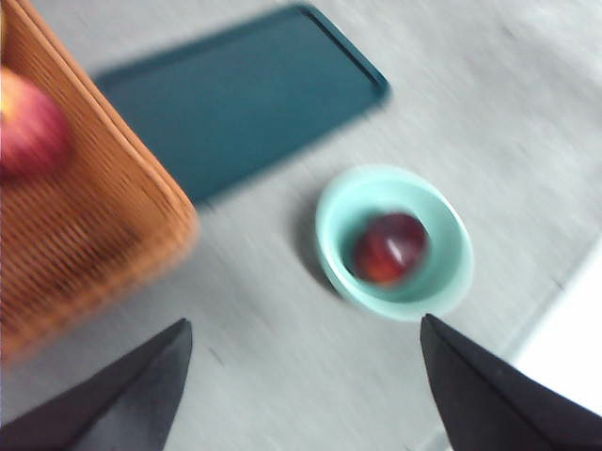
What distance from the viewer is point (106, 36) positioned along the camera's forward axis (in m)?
0.407

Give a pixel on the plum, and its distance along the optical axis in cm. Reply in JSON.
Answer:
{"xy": [390, 246], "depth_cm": 31.7}

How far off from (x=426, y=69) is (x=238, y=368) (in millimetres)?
389

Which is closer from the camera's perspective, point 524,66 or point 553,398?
point 553,398

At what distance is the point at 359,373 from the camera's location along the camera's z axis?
0.324 meters

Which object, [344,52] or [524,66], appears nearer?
[344,52]

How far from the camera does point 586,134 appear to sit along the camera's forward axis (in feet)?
1.677

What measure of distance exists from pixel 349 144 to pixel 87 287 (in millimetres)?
266

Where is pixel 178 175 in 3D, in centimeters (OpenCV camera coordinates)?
(-10.8, -4.2, 35.5)

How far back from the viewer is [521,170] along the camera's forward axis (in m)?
0.458

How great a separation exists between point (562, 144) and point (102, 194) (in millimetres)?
484

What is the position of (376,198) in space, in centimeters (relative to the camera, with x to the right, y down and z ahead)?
(6.0, -2.4, 37.3)

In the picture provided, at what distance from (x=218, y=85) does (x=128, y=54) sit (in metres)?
0.088

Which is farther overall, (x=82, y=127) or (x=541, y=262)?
(x=541, y=262)

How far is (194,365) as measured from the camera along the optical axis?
0.298 m

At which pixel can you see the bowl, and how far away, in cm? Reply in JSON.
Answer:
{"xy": [338, 214], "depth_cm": 35.5}

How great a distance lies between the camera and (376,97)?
0.449 meters

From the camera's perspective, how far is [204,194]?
352 millimetres

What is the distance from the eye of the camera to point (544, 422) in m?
0.071
